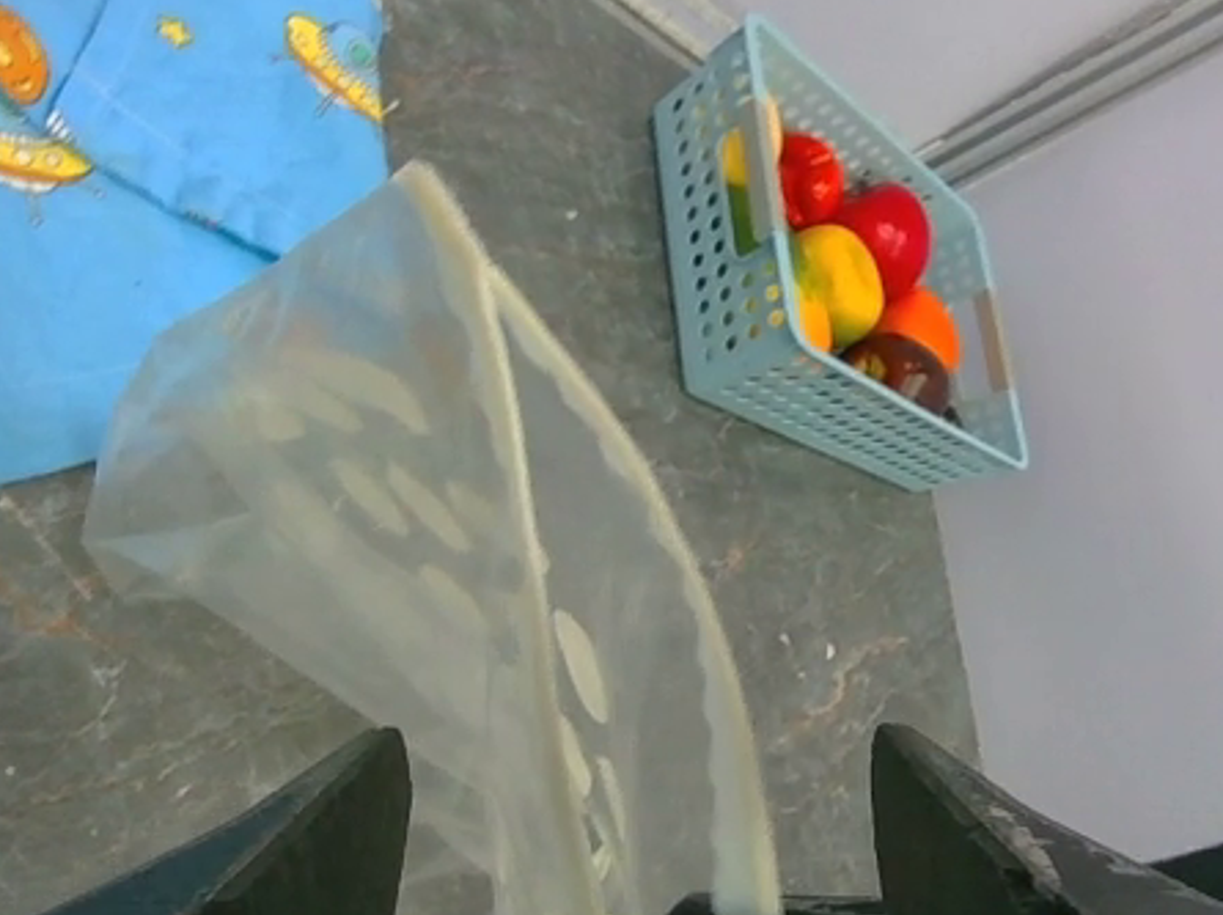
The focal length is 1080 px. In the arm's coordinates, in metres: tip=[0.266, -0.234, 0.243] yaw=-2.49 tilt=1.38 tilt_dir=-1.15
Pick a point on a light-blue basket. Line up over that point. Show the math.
Light-blue basket: at (754, 366)
Spot straight below the gripper: (5, 906)
Gap right in the picture ≈ 0.285 m
Gap up in the picture ≈ 0.298 m
Picture right, in the arm's axes = (cos(yaw), sin(yaw)) = (cos(-2.49), sin(-2.49)) = (-0.795, -0.606)
Picture up, in the arm's axes = (-sin(yaw), cos(yaw)) = (0.606, -0.795)
Move = gap right × picture right + gap up × picture up = 0.285 × (-0.795, -0.606) + 0.298 × (0.606, -0.795) = (-0.046, -0.410) m
Target = tip + move = (0.266, -0.234) + (-0.046, -0.410) = (0.220, -0.644) m
Distance to move = √((-0.046)² + (-0.410)²) = 0.413 m
Lined up already (within 0.02 m)? 0.413 ≥ 0.02, so no
